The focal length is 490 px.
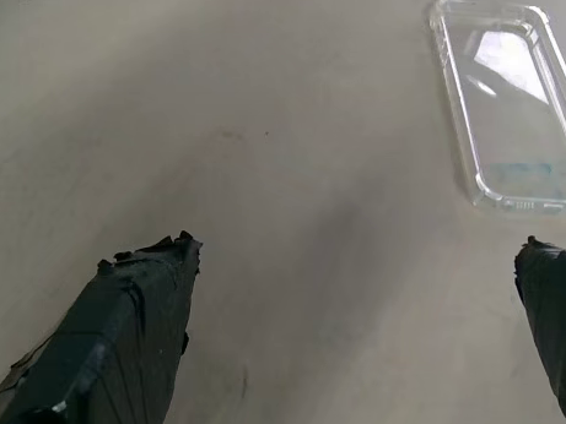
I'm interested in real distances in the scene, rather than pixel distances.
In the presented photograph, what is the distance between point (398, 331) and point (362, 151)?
0.075 m

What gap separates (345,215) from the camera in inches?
6.65

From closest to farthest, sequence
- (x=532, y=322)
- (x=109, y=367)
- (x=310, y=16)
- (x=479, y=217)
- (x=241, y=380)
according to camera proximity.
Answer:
(x=109, y=367)
(x=532, y=322)
(x=241, y=380)
(x=479, y=217)
(x=310, y=16)

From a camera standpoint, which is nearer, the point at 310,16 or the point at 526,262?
the point at 526,262

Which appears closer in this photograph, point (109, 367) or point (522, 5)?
point (109, 367)

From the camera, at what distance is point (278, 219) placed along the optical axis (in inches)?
6.54

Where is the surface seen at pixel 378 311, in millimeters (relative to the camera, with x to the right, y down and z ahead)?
(30, 31, 148)

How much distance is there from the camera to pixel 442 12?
0.797 feet

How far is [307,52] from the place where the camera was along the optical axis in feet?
0.733

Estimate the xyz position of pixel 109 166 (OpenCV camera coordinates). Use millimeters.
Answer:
(-62, -17, 178)

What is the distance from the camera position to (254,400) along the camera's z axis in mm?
130

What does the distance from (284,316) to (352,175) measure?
6.4 centimetres

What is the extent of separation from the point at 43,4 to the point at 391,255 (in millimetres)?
196

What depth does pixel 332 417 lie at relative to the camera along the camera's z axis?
0.130 m

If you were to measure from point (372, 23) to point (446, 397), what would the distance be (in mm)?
179

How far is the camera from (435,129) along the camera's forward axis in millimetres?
198

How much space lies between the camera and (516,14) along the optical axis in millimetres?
245

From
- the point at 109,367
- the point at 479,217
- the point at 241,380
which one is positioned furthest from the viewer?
the point at 479,217

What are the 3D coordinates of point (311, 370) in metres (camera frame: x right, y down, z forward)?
(0.008, 0.045, 0.137)

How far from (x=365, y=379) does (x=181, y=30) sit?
17.4 cm

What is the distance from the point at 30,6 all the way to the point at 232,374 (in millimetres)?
197

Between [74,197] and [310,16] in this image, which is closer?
[74,197]

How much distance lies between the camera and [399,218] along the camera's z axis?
169 mm
